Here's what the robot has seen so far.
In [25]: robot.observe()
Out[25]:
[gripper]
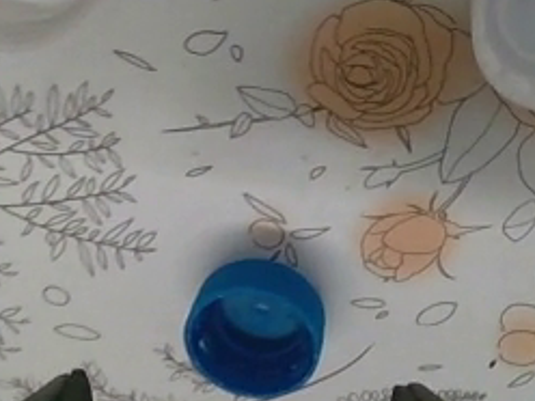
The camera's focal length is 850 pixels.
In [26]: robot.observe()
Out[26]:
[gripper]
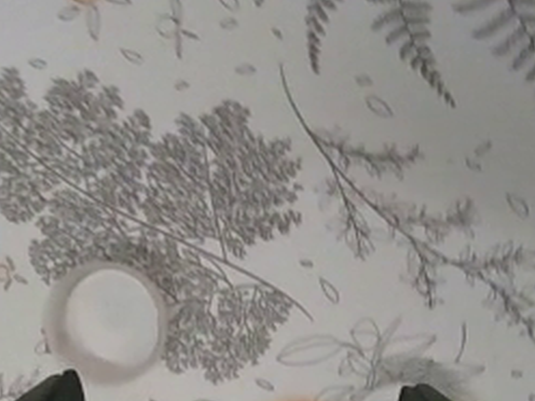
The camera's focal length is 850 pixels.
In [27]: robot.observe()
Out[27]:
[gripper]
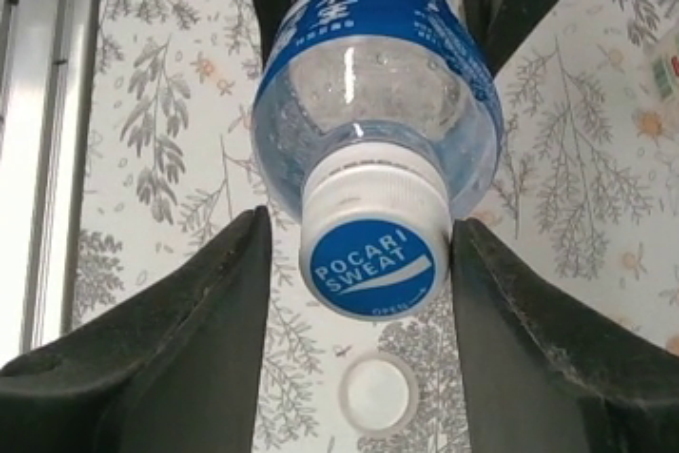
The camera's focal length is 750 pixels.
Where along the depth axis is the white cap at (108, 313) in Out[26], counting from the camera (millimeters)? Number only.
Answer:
284
